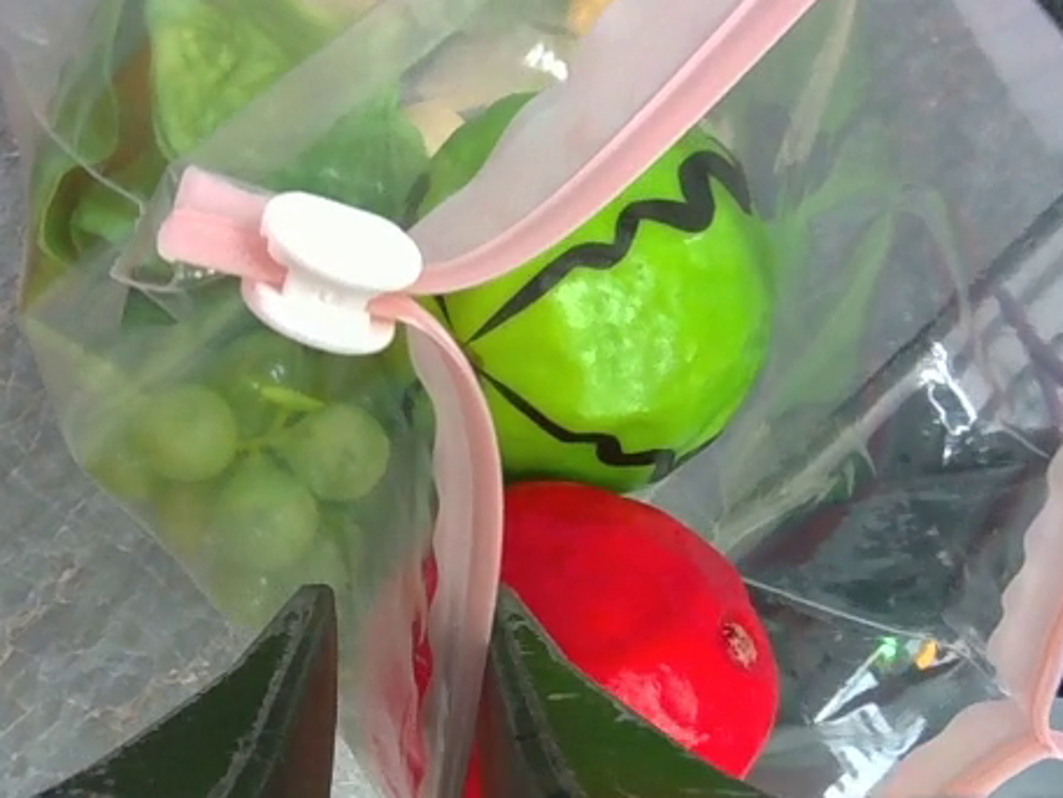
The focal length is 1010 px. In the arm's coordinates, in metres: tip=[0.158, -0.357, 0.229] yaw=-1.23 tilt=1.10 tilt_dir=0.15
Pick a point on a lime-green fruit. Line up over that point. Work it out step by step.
Lime-green fruit: at (615, 340)
Where the gripper would land: (190, 647)
Offset right in the picture: about 0.039 m
Offset up in the picture: about 0.046 m
Picture right, in the arm's axes = (cos(yaw), sin(yaw)) = (cos(-1.23), sin(-1.23)) = (0.334, -0.942)
Picture up, in the arm's axes = (-sin(yaw), cos(yaw)) = (0.942, 0.334)
Move = offset right * picture right + offset up * picture up = 0.039 * (0.334, -0.942) + 0.046 * (0.942, 0.334) = (0.056, -0.021) m
Target = tip + move = (0.158, -0.357) + (0.056, -0.021) = (0.214, -0.378) m
Distance to move = sqrt(0.056^2 + (-0.021)^2) = 0.060 m
Lined up before moving (within 0.02 m)? 0.060 >= 0.02, so no
